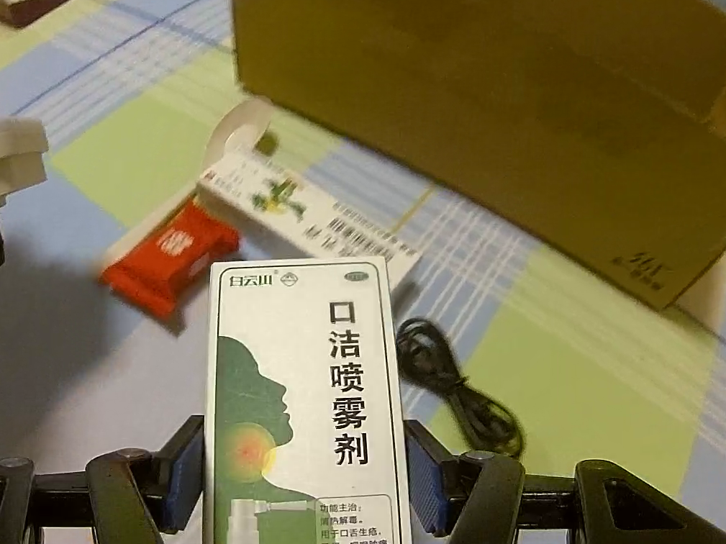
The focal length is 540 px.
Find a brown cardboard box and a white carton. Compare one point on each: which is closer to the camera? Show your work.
Brown cardboard box: at (539, 71), depth: about 22.7 cm
White carton: at (306, 481), depth: about 12.5 cm
Compare the depths: 12.5 < 22.7
Closer to the camera: white carton
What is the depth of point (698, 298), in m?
0.294
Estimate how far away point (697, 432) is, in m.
0.248
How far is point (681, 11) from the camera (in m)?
0.295
